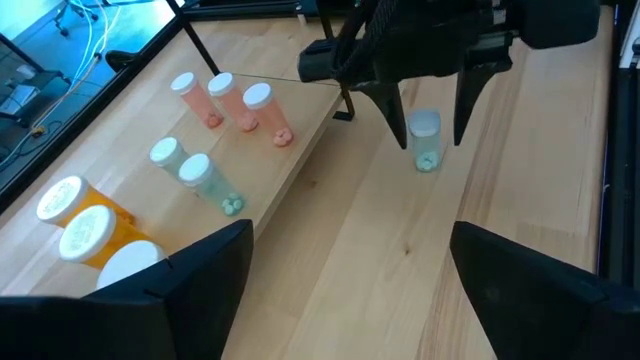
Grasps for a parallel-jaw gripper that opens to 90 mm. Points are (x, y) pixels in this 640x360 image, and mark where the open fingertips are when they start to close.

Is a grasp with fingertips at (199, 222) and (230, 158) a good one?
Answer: Yes

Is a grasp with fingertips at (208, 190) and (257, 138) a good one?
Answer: No

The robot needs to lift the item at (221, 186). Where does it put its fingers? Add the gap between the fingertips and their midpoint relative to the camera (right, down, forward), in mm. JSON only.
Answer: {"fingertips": [[192, 210], [236, 168]], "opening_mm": 50, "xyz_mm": [-91, 5, 274]}

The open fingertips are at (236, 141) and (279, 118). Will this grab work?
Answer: No

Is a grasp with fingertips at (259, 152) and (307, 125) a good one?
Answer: No

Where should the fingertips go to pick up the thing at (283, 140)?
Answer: [[248, 130], [293, 105]]

